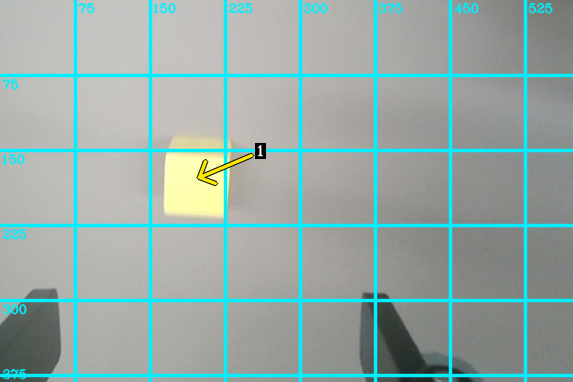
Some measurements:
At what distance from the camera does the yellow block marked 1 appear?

around 39.5 centimetres

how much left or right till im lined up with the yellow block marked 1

left 2.5 centimetres

